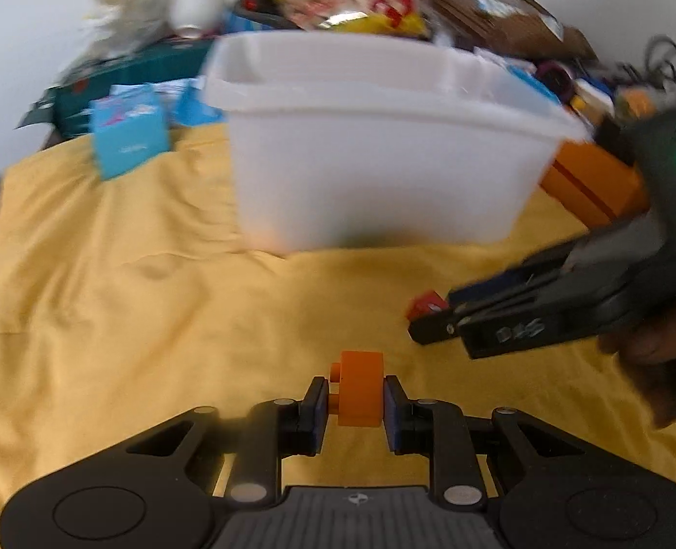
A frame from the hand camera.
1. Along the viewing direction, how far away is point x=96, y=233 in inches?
It's roughly 10.6 inches from the lens.
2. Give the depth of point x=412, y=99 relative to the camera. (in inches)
Maybe 7.2 inches.
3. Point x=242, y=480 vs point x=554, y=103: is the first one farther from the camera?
no
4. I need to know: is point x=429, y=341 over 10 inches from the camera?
no
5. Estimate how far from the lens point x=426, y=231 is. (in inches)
Its depth is about 11.2 inches.
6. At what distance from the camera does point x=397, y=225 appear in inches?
10.8 inches or so.
